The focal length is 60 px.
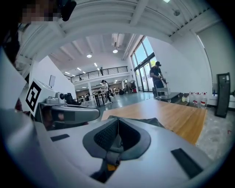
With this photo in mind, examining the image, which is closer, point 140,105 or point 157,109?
point 157,109

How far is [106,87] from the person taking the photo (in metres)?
3.166

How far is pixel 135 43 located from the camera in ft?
12.123

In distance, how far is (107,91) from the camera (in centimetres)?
318.1

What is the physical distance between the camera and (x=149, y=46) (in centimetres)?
291.7

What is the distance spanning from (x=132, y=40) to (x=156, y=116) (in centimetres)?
569.8

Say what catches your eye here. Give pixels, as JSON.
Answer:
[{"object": "bag", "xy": [147, 121]}]

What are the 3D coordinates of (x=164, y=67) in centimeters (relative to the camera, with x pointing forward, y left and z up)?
(223.3, -234.8, 128.5)

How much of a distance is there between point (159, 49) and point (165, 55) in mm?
476

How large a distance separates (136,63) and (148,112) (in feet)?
18.368

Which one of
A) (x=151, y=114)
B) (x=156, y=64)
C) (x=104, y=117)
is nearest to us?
(x=151, y=114)

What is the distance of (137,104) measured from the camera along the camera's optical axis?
931 millimetres

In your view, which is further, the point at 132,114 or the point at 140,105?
the point at 140,105

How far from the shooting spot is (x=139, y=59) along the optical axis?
4.594 metres

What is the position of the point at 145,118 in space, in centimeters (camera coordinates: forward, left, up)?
(50.5, -28.0, -26.8)

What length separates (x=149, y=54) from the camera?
324.9 centimetres

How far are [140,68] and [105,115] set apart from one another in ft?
17.320

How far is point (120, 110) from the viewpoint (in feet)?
2.752
